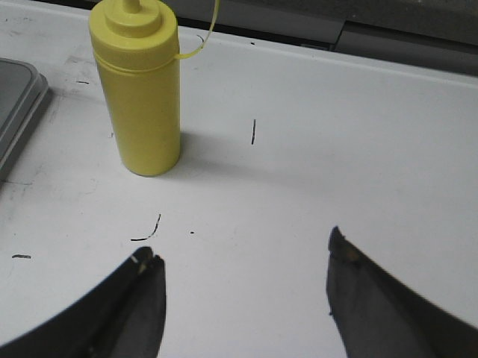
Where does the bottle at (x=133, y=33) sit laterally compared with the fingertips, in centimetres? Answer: left by 7.3 centimetres
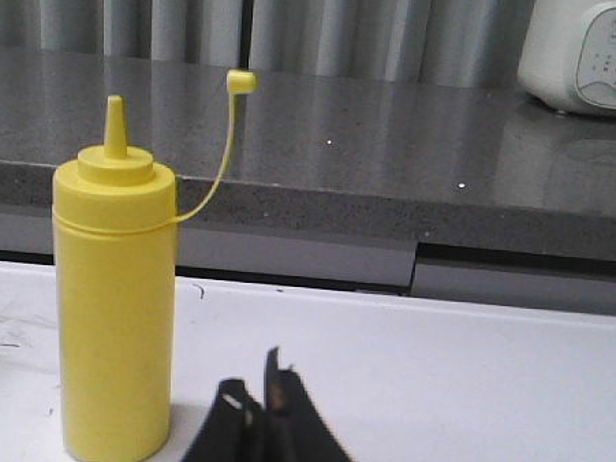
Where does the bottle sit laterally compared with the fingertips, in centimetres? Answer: left by 6.8 centimetres
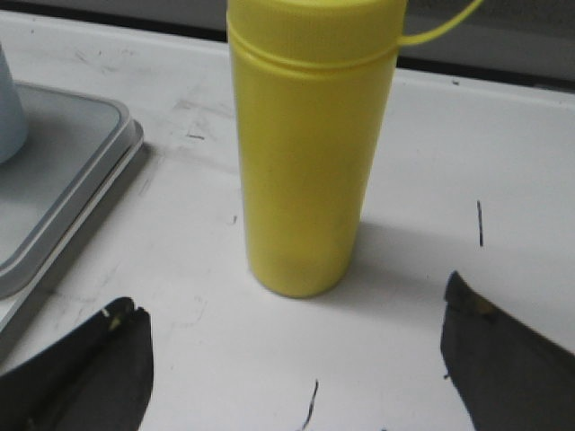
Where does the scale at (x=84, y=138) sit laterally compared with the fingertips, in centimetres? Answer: left by 12.9 centimetres
